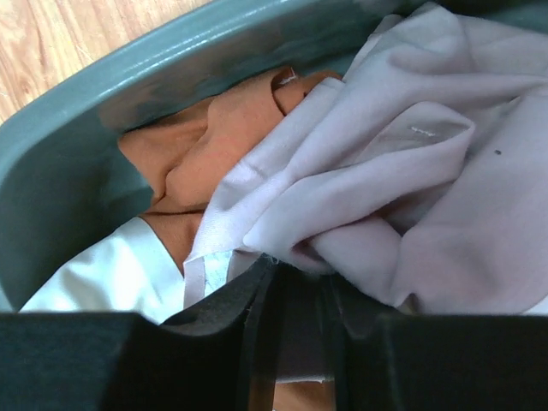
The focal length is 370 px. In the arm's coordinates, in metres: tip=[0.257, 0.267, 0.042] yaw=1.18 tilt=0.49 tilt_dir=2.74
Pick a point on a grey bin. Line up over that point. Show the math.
Grey bin: at (26, 197)
Where the gripper would land: (303, 251)
Error right in the picture ≈ -0.085 m
Error up in the picture ≈ 0.032 m
Picture right, in the arm's axes = (cos(yaw), sin(yaw)) = (cos(1.18), sin(1.18)) = (0.381, 0.925)
Picture up, in the arm's axes = (-sin(yaw), cos(yaw)) = (-0.925, 0.381)
Move = error right · picture right + error up · picture up = -0.085 · (0.381, 0.925) + 0.032 · (-0.925, 0.381) = (-0.062, -0.066) m
Target = tip + move = (0.257, 0.267) + (-0.062, -0.066) = (0.195, 0.201) m
Distance to move = √((-0.062)² + (-0.066)²) = 0.091 m
Lined up before the move (within 0.02 m)? 0.091 ≥ 0.02, so no
